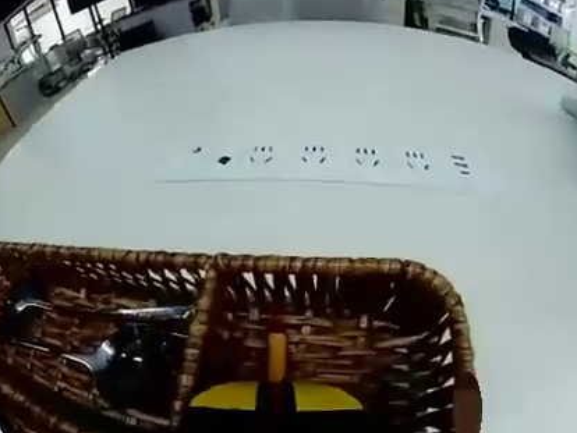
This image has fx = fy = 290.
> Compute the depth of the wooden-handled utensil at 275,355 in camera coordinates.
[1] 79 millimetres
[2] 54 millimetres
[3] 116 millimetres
[3]
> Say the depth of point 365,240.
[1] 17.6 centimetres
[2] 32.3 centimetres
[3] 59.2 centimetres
[1]
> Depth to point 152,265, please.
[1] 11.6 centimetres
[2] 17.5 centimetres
[1]
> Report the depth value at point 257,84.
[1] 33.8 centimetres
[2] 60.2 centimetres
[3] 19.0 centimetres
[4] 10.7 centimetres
[1]
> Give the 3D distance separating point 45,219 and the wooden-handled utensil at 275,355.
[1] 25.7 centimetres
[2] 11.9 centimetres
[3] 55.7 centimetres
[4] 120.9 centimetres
[1]
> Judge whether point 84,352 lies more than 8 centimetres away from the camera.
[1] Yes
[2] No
[1]
